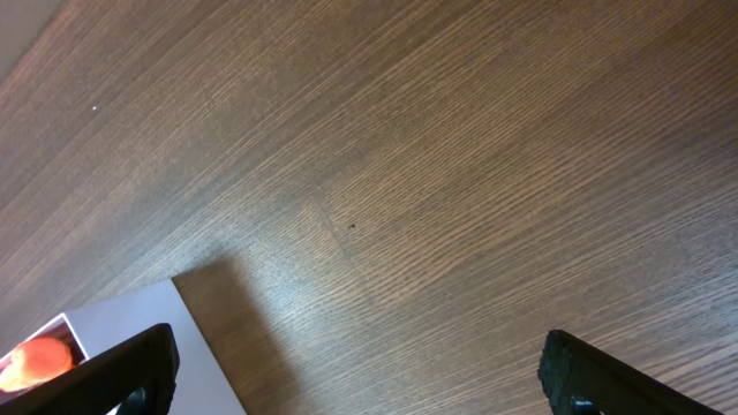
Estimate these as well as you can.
Query: Along the gripper's pointing direction, would the orange toy lie beyond a 30 centimetres advance?
Result: No.
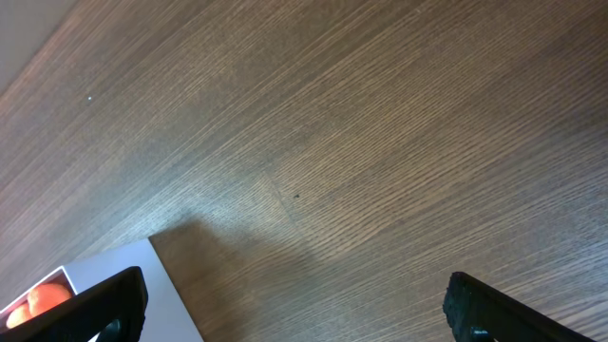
Query: Along the gripper's pointing direction, would the orange toy at (47, 294) lie beyond a 6.1 centimetres advance?
Result: Yes.
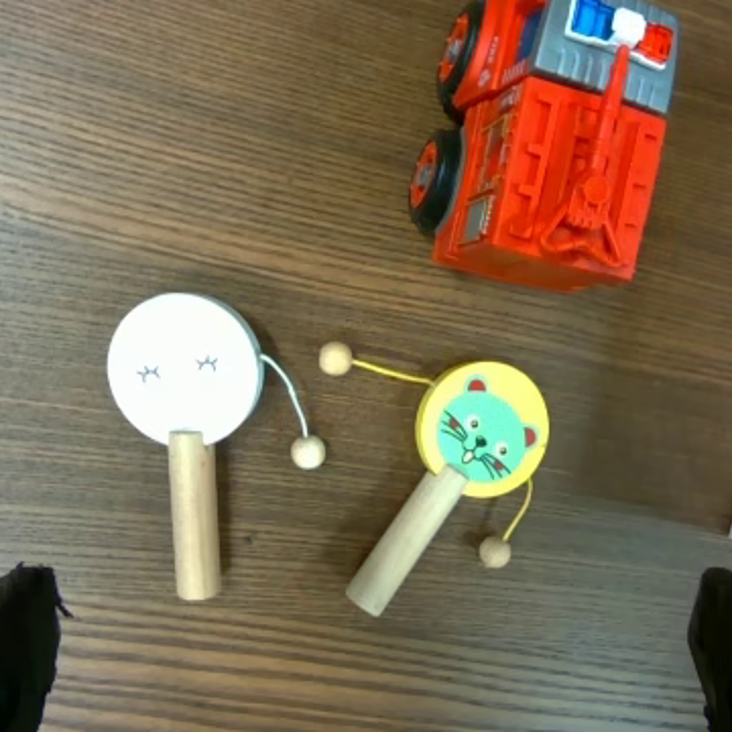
Query: Along the gripper's pointing direction, would the red toy truck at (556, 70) lie beyond a 5 centimetres advance?
Result: Yes.
